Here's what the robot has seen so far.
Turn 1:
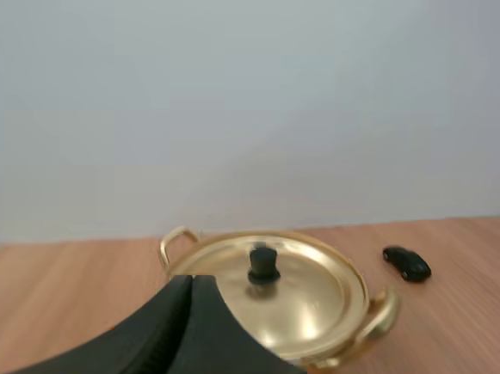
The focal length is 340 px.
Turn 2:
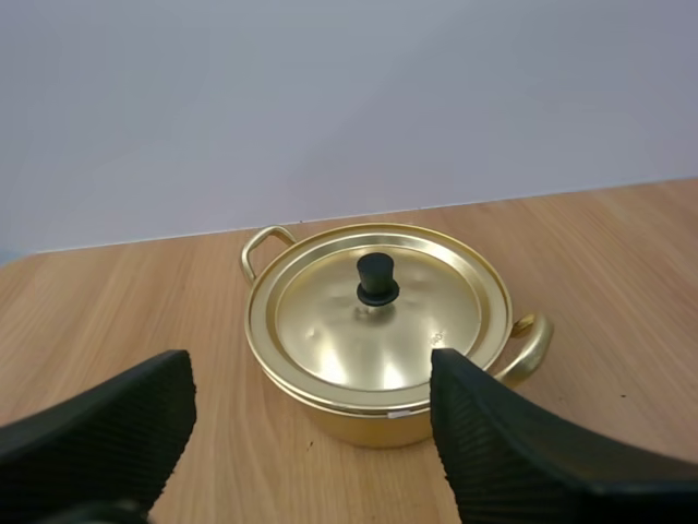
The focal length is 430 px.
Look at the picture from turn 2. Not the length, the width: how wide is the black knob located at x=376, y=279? 0.8 inches.
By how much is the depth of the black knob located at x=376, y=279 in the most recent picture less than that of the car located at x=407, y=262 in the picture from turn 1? 5.5 inches.
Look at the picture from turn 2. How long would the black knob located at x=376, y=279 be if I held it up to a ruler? 1.3 inches.
